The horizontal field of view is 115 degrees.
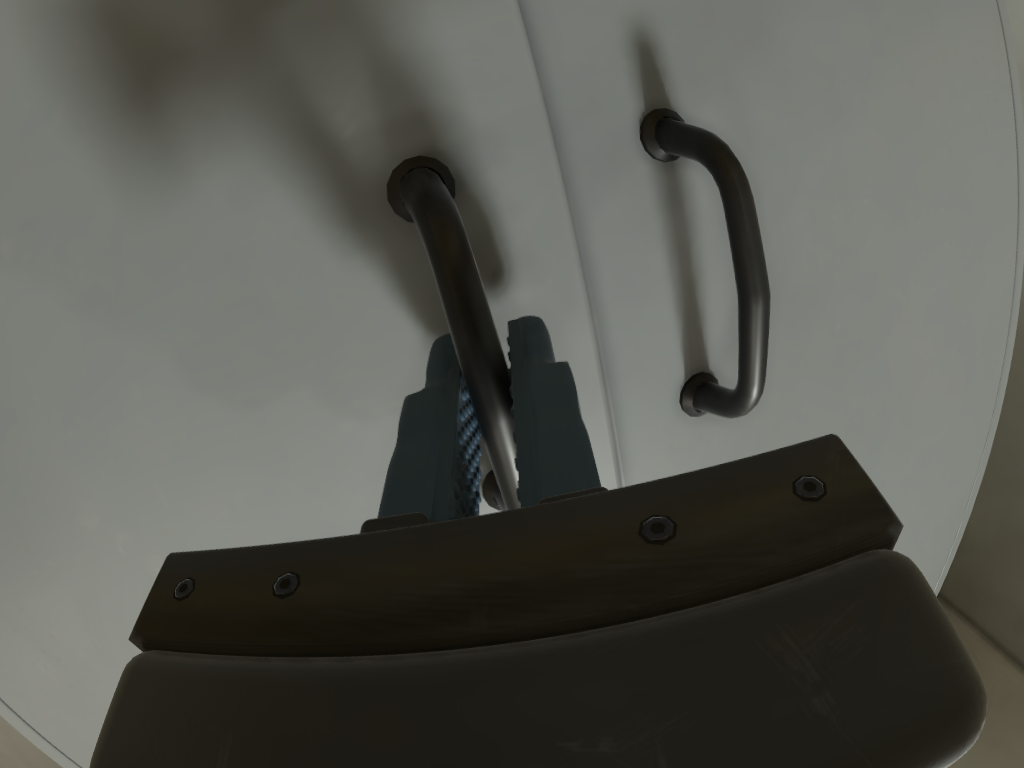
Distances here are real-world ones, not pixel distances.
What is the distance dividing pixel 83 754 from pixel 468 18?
0.475 metres

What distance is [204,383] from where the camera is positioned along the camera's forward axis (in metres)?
0.147

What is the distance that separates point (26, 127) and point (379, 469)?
0.583ft

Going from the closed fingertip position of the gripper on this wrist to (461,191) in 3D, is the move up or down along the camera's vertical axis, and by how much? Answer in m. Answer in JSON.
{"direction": "up", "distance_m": 0.049}

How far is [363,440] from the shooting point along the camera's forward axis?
16.9 cm

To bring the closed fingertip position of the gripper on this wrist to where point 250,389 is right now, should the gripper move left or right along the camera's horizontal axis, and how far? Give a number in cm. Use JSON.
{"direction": "left", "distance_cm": 8.0}

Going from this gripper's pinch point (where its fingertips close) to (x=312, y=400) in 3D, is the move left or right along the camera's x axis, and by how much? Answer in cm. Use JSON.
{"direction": "left", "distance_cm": 6.0}

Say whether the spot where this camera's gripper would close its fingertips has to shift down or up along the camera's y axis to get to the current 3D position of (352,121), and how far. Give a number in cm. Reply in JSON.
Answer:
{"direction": "up", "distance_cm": 6.8}

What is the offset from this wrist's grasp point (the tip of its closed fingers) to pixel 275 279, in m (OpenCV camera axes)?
(-0.067, -0.023, -0.010)

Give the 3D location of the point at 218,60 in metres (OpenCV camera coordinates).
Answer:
(-0.087, -0.096, 0.112)

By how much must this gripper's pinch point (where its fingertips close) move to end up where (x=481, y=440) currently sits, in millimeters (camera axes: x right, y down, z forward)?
(-5, 29, 27)

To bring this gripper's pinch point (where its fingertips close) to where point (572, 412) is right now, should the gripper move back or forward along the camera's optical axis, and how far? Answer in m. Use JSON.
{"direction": "back", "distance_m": 0.050}

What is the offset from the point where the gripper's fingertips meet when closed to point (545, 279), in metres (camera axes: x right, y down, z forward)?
(0.016, -0.025, 0.011)

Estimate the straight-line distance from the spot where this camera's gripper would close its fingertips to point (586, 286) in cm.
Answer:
5.1

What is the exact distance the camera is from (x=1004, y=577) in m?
1.063

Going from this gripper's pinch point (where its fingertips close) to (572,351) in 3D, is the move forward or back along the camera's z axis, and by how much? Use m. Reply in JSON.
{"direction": "forward", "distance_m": 0.023}

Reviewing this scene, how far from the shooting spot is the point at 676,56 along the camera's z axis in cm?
15.7

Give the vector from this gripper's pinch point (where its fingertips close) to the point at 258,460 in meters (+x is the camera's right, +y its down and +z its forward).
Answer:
(-0.083, 0.036, 0.009)

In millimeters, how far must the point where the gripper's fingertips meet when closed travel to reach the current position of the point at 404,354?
30

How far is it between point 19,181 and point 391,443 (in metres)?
0.165
